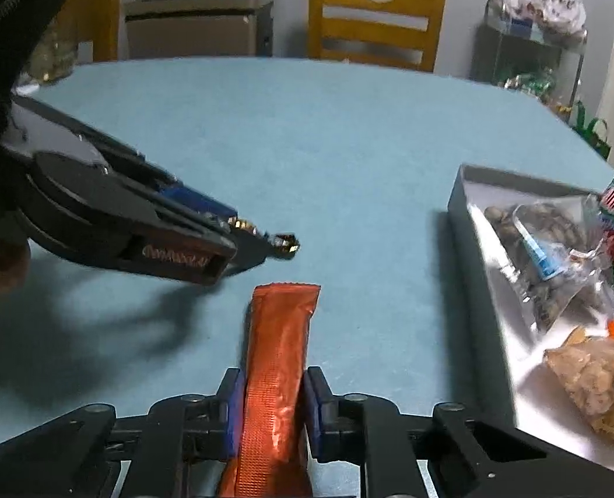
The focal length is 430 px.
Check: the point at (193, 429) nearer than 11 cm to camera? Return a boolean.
true

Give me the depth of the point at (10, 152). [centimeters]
10.1 cm

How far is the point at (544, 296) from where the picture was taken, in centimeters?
19.3 cm

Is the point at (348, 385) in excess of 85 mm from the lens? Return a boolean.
true

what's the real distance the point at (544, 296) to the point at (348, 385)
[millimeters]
107 mm

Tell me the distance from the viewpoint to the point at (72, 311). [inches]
8.2 in

